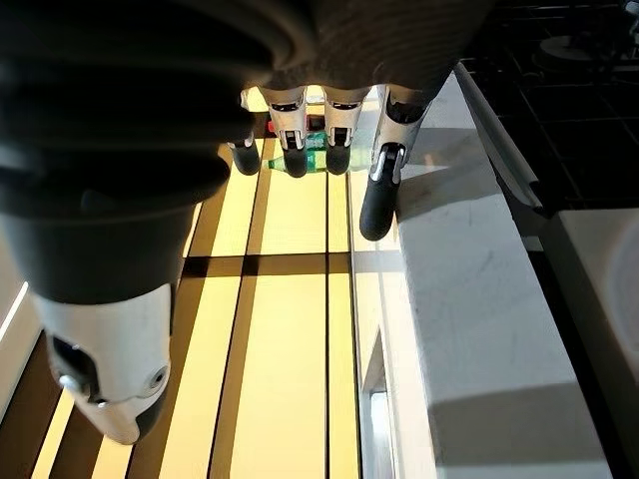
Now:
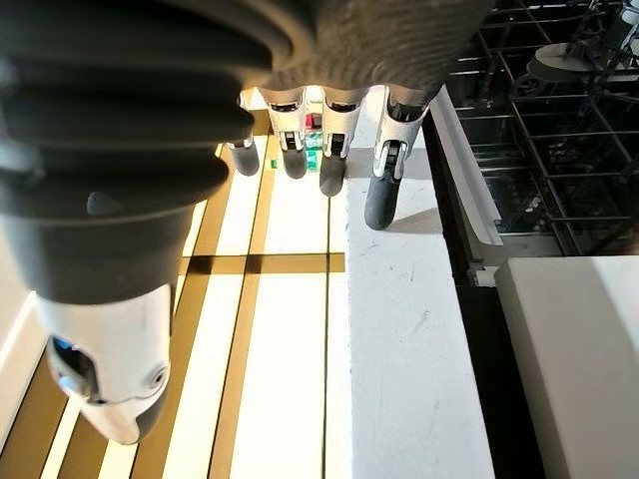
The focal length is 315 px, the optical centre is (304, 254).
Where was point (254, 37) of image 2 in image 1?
on the gripper
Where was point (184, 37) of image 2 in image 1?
on the gripper
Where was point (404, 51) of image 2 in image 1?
on the gripper
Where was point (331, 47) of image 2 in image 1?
on the gripper
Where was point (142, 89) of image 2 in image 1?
on the gripper
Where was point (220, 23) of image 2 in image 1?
on the gripper
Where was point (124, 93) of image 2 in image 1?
on the gripper
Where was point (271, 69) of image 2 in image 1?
on the gripper
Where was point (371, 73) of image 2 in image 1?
on the gripper
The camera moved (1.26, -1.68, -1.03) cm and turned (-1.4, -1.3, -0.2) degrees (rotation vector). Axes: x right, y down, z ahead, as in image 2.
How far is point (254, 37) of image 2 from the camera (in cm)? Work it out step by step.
In image 1: it moves with the camera, so can't triangulate
Estimated depth ≈ 5.2 cm
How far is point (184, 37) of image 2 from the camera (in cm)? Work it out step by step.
In image 1: it moves with the camera, so can't triangulate
Estimated depth ≈ 4.6 cm
